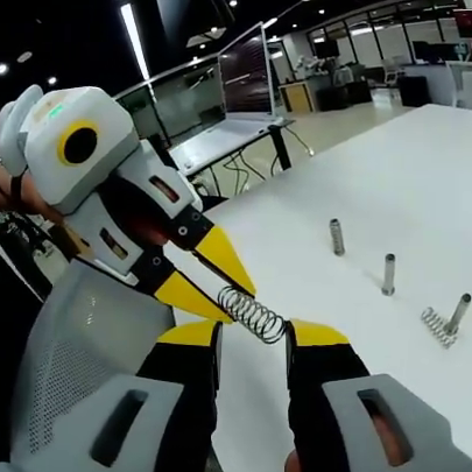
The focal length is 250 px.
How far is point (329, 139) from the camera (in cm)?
309.4
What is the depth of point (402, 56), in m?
3.617
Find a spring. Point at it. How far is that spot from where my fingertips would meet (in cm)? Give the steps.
Where the fingertips would meet: at (255, 328), depth ≈ 12.5 cm
Spring: at (253, 314), depth ≈ 13.0 cm
Ahead = object depth - fingertip depth = 13.0 - 12.5 = 0.5 cm
Right of the fingertips ≈ -0.1 cm
Down from the fingertips ≈ -0.7 cm
Straight-line distance = √(ahead² + right² + down²) = √(0.5² + (-0.1)² + (-0.7)²) = 0.9 cm
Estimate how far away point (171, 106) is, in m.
5.459
